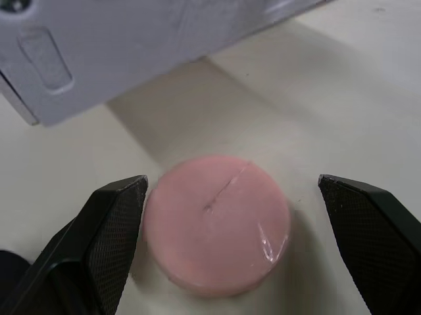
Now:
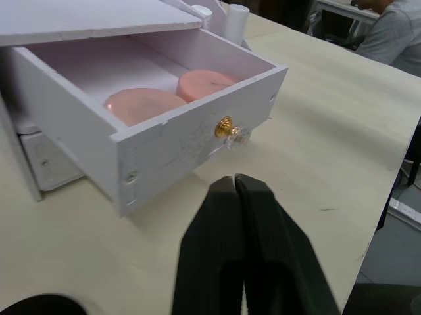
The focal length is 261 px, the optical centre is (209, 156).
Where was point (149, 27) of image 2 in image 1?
out of view
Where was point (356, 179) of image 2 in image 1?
out of view
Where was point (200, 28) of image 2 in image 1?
out of view
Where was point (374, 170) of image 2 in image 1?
out of view
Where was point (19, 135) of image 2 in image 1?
out of view
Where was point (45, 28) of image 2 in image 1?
out of view
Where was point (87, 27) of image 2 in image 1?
out of view
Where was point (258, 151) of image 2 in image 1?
[358, 61]
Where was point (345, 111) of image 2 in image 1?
out of view
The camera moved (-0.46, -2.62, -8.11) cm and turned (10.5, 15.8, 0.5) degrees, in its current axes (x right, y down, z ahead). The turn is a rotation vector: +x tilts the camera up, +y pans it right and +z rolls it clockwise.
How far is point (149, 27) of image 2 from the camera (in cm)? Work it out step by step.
Same point in image 1: out of view, so can't triangulate
Depth ≈ 18.4 cm
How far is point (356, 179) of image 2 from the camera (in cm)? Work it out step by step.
Same point in image 1: out of view, so can't triangulate
Depth ≈ 28.3 cm
